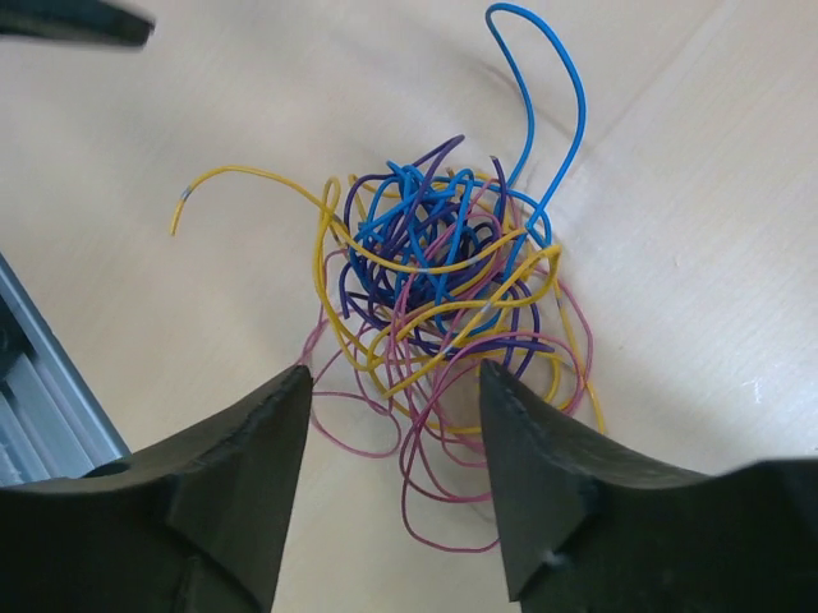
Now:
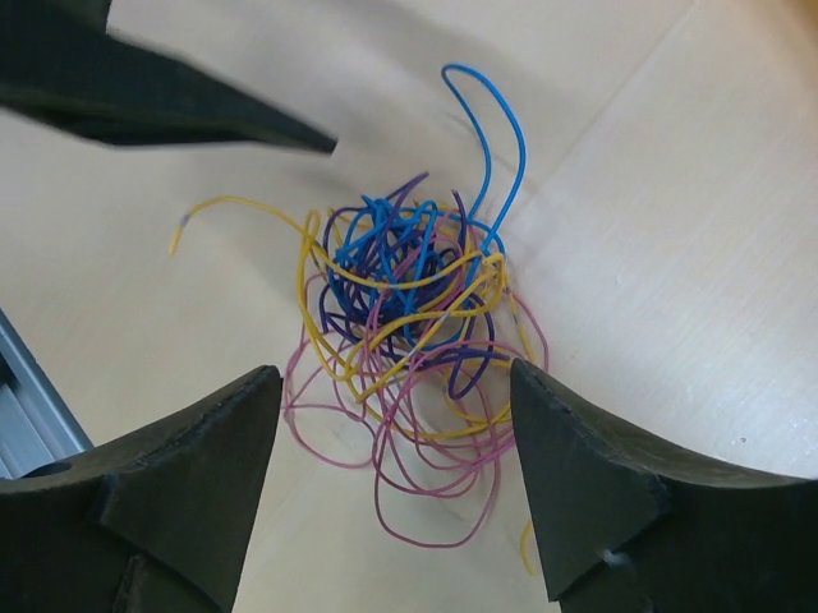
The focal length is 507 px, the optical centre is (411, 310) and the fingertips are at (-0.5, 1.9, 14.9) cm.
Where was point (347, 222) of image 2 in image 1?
[371, 192]
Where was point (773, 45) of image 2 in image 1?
out of view
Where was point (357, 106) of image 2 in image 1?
[383, 57]
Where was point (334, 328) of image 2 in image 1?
[354, 310]
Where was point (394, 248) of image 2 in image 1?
[424, 224]
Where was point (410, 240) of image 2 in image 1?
[443, 216]
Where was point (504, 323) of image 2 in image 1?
[545, 309]
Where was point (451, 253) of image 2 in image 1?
[487, 228]
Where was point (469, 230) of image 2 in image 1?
[510, 202]
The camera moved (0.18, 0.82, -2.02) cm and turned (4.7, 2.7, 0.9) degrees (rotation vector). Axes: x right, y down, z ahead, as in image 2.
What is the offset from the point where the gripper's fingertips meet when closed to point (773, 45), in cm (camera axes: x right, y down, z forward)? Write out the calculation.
Match in image 1: out of view, so can't triangulate
Estimated depth ≈ 18.5 cm
Right of the camera ≈ 13.4 cm
Down from the camera ≈ -9.8 cm
From the fingertips = (right, down, depth) - fingertips = (13.4, -9.8, 18.5) - (-0.5, 1.9, 14.9) = (13.9, -11.7, 3.6) cm
Between the fingers? no
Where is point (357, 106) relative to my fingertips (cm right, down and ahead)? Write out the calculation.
Match in image 1: (383, 57)
Lens distortion: small
Corrected for the turn = (383, 57) rotated by (-4.7, -2.7, -0.9) degrees = (357, 107)
Shift in y = 107 - 106 = 1 px, too small to triangulate
Estimated depth ≈ 24.1 cm
Right of the camera = (x - centre x) * depth / focal length = (357 - 411) * 24.1 / 507 = -2.6 cm
Down from the camera = (y - centre y) * depth / focal length = (106 - 310) * 24.1 / 507 = -9.7 cm
From the fingertips = (right, down, depth) - fingertips = (-2.6, -9.7, 24.1) - (-0.5, 1.9, 14.9) = (-2.1, -11.6, 9.2) cm
Between the fingers? no
